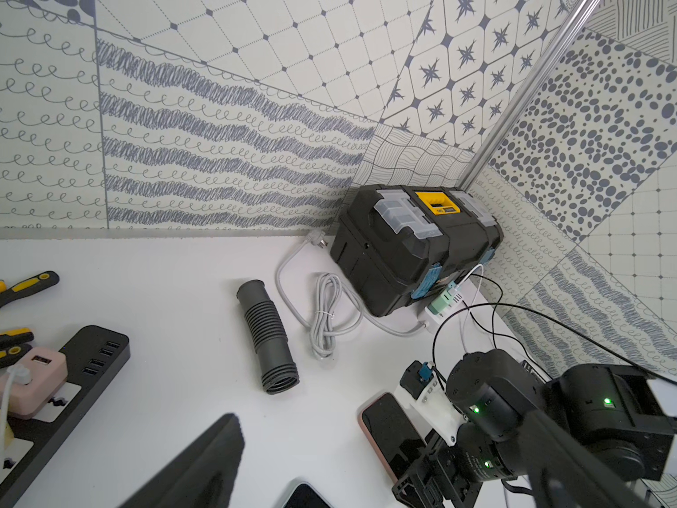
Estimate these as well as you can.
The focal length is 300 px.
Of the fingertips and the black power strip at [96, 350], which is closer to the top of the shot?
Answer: the black power strip at [96, 350]
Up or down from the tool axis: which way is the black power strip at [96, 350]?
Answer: down
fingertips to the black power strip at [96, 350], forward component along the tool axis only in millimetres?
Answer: 189
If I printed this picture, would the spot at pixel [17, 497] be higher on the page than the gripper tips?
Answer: no
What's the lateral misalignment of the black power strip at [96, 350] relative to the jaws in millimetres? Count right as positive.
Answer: -314
